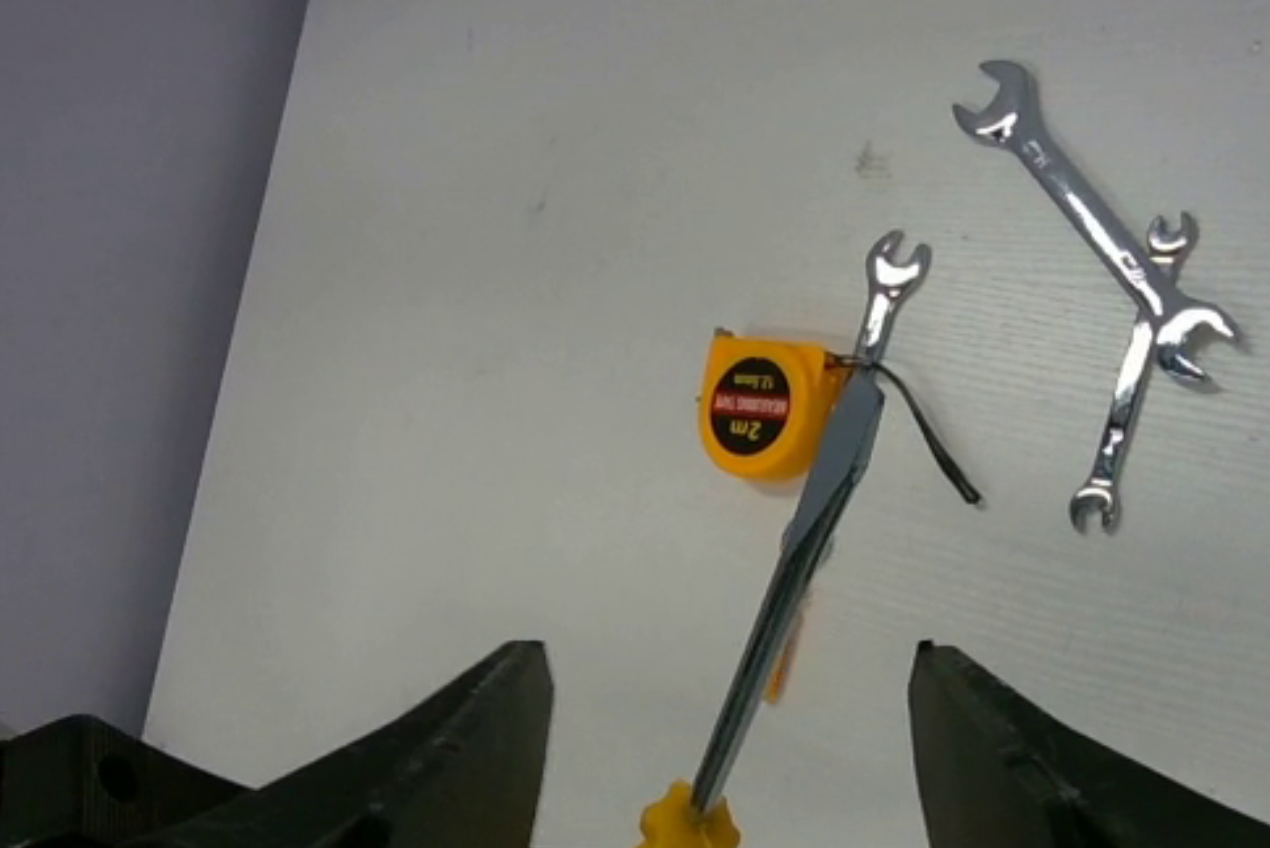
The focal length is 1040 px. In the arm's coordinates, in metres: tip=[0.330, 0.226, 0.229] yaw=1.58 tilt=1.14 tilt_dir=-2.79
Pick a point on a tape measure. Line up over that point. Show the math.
Tape measure: at (762, 402)
Going straight down, the gripper lands at: (1150, 680)
Gap right in the picture ≈ -0.132 m
Gap up in the picture ≈ 0.108 m
Picture right, in the arm's axes = (cos(yaw), sin(yaw)) = (cos(1.58), sin(1.58)) = (-0.009, 1.000)
Picture up, in the arm's axes = (-sin(yaw), cos(yaw)) = (-1.000, -0.009)
Move = gap right × picture right + gap up × picture up = -0.132 × (-0.009, 1.000) + 0.108 × (-1.000, -0.009) = (-0.107, -0.133) m
New position = tip + move = (0.330, 0.226) + (-0.107, -0.133) = (0.223, 0.093) m
Distance to move = √((-0.107)² + (-0.133)²) = 0.171 m
Lined up to begin with (within 0.02 m)? 0.171 ≥ 0.02, so no
